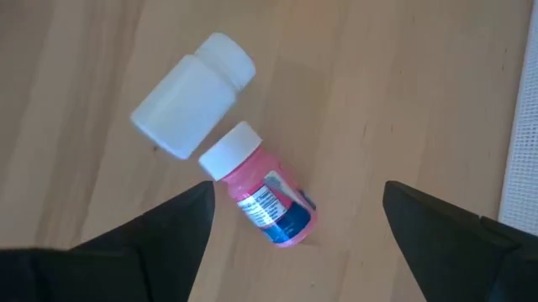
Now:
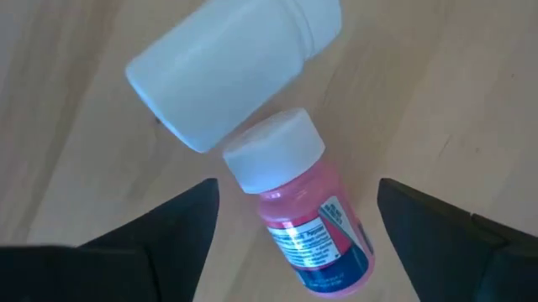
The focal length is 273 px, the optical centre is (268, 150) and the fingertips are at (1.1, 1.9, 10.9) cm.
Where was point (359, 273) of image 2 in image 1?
[305, 221]
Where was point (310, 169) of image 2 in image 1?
[253, 154]
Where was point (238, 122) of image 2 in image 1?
[204, 136]
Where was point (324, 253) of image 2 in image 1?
[275, 210]
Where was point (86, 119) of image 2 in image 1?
[109, 154]
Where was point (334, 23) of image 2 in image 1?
[249, 67]
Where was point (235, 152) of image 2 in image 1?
[205, 154]
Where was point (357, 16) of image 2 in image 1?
[275, 57]
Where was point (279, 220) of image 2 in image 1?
[241, 193]
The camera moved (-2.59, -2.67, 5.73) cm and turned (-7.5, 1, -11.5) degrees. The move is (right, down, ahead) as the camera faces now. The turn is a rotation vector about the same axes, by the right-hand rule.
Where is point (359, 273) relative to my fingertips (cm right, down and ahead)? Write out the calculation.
Same point in image 1: (305, 221)
Lens distortion: small
Corrected for the turn = (305, 221) rotated by (7.5, -1, 11.5) degrees = (288, 189)
Parallax in y = 189 − 273 = -84 px
Pixels from centre = 189 − 150 = 39 px
Depth = (focal length × move down − pixels from centre × move ahead) ÷ parallax = (273 × (-2.67) − 39 × 5.73) ÷ (-84) = (-728.91 − 223.47) ÷ (-84) = -952.38 ÷ (-84) = 11.3 cm
Right of the camera = (x − centre x) × depth ÷ focal length = (359 − 268) × 11.3 ÷ 273 = 3.8 cm
Down from the camera = (y − centre y) × depth ÷ focal length = (273 − 150) × 11.3 ÷ 273 = 5.1 cm
Offset = (right, down, depth) − fingertips = (3.8, 5.1, 11.3) − (1.1, 1.9, 10.9) = (2.7, 3.2, 0.4) cm
Between the fingers? no
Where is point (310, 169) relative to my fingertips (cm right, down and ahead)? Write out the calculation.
Same point in image 1: (253, 154)
Lens distortion: small
Corrected for the turn = (253, 154) rotated by (7.5, -1, 11.5) degrees = (251, 115)
Parallax in x = 251 − 310 = -59 px
Pixels from centre = 251 − 268 = -17 px
Depth = (focal length × move right − pixels from centre × move ahead) ÷ parallax = (273 × (-2.59) − (-17) × 5.73) ÷ (-59) = (-707.07 − (-97.41)) ÷ (-59) = -609.66 ÷ (-59) = 10.3 cm
Right of the camera = (x − centre x) × depth ÷ focal length = (310 − 268) × 10.3 ÷ 273 = 1.6 cm
Down from the camera = (y − centre y) × depth ÷ focal length = (169 − 150) × 10.3 ÷ 273 = 0.7 cm
Offset = (right, down, depth) − fingertips = (1.6, 0.7, 10.3) − (1.1, 1.9, 10.9) = (0.5, -1.2, -0.6) cm
Between the fingers? maybe
